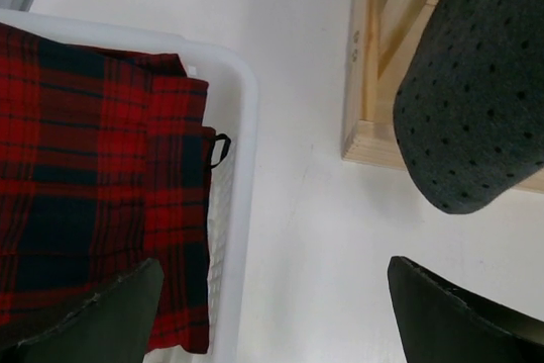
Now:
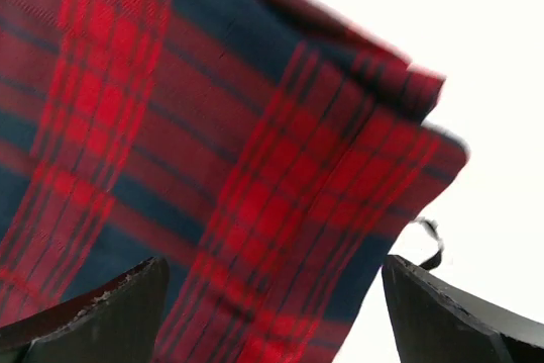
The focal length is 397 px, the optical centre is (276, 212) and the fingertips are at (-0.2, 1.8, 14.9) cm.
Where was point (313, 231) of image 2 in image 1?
[153, 142]
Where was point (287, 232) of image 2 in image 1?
[140, 149]
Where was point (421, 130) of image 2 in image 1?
[179, 77]
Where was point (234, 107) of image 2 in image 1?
[88, 100]
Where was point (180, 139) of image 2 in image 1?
[64, 131]
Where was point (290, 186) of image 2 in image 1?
[131, 125]
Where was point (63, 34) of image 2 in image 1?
out of view
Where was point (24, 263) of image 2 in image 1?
out of view
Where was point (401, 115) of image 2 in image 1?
[166, 75]
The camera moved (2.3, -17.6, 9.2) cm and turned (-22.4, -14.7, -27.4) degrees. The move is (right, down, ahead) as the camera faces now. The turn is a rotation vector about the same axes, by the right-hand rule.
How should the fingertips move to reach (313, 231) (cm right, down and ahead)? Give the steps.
Match in image 1: (153, 142)
Lens distortion: small
Corrected for the turn = (153, 142) rotated by (22.4, 14.7, 27.4) degrees = (336, -63)
Shift in y = -63 − 231 = -294 px
Pixels from centre = -63 − 212 = -275 px
Depth = (focal length × move down − pixels from centre × move ahead) / shift = (397 × (-17.6) − (-275) × 9.2) / (-294) = (-6987.2 − (-2530)) / (-294) = -4457.2 / (-294) = 15.2 cm
Right of the camera = (x − centre x) × depth / focal length = (313 − 276) × 15.2 / 397 = 1.4 cm
Down from the camera = (y − centre y) × depth / focal length = (231 − 212) × 15.2 / 397 = 0.7 cm
Offset = (right, down, depth) − fingertips = (1.4, 0.7, 15.2) − (-0.2, 1.8, 14.9) = (1.6, -1.1, 0.3) cm
If I closed now, would that point be between the fingertips? maybe
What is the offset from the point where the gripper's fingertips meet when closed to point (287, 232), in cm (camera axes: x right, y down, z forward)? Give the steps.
Match in image 1: (140, 149)
Lens distortion: small
Corrected for the turn = (140, 149) rotated by (22.4, 14.7, 27.4) degrees = (320, -60)
Shift in y = -60 − 232 = -292 px
Pixels from centre = -60 − 212 = -272 px
Depth = (focal length × move down − pixels from centre × move ahead) / shift = (397 × (-17.6) − (-272) × 9.2) / (-292) = (-6987.2 − (-2502.4)) / (-292) = -4484.8 / (-292) = 15.4 cm
Right of the camera = (x − centre x) × depth / focal length = (287 − 276) × 15.4 / 397 = 0.4 cm
Down from the camera = (y − centre y) × depth / focal length = (232 − 212) × 15.4 / 397 = 0.8 cm
Offset = (right, down, depth) − fingertips = (0.4, 0.8, 15.4) − (-0.2, 1.8, 14.9) = (0.6, -1.0, 0.5) cm
If I closed now, would that point be between the fingertips? maybe
